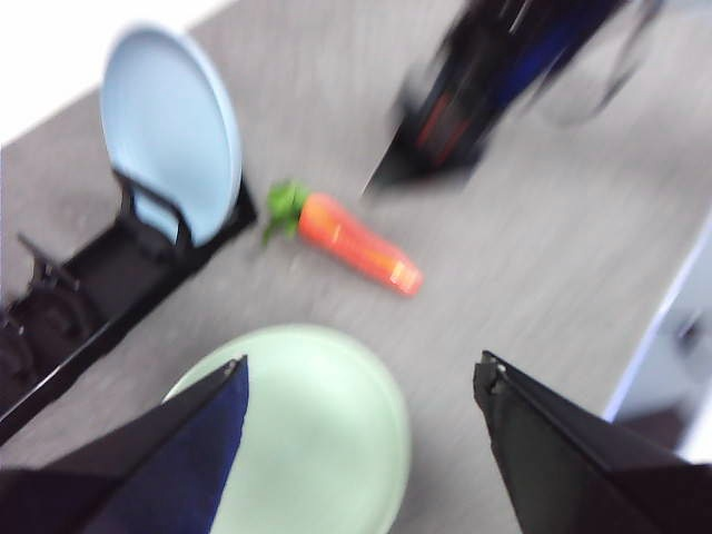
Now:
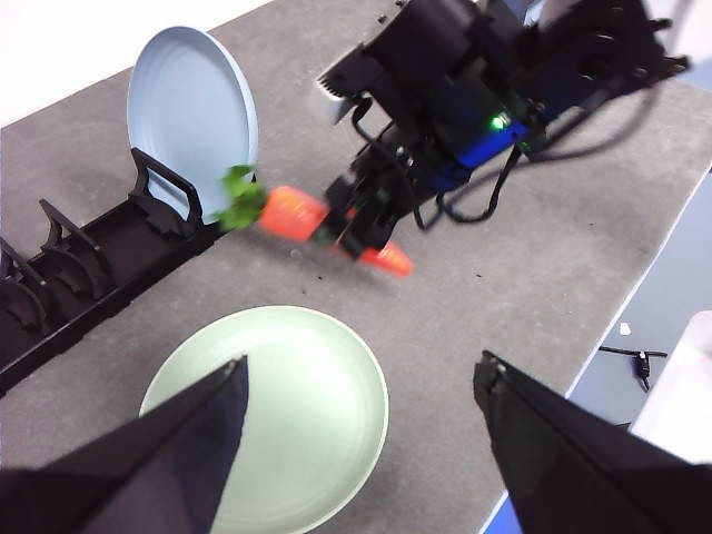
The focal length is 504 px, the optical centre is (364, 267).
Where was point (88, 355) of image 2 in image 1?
[82, 401]
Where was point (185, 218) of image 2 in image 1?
[174, 239]
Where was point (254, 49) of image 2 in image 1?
[240, 40]
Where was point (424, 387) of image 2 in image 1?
[452, 409]
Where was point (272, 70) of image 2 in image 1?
[260, 61]
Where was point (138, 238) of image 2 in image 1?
[128, 264]
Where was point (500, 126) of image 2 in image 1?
moved
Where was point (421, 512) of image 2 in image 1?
out of view
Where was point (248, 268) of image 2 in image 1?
[247, 287]
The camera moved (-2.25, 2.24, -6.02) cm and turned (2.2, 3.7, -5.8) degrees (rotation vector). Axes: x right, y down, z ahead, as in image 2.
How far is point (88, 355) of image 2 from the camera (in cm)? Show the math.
In image 1: (82, 401)
Lens distortion: small
With the camera's turn undone = (82, 401) rotated by (-2.2, -3.7, 5.8) degrees = (20, 395)
Disparity in x = 20 − 88 = -68 px
Pixels from centre = 20 − 364 = -344 px
Depth = (focal length × move right − pixels from centre × move ahead) / disparity = (504 × (-2.25) − (-344) × (-6.02)) / (-68) = (-1134 − 2070.88) / (-68) = -3204.88 / (-68) = 47.1 cm
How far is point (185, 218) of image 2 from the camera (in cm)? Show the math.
In image 1: (174, 239)
Lens distortion: small
With the camera's turn undone = (174, 239) rotated by (-2.2, -3.7, 5.8) degrees = (139, 237)
Disparity in x = 139 − 185 = -46 px
Pixels from centre = 139 − 364 = -225 px
Depth = (focal length × move right − pixels from centre × move ahead) / disparity = (504 × (-2.25) − (-225) × (-6.02)) / (-46) = (-1134 − 1354.5) / (-46) = -2488.5 / (-46) = 54.1 cm
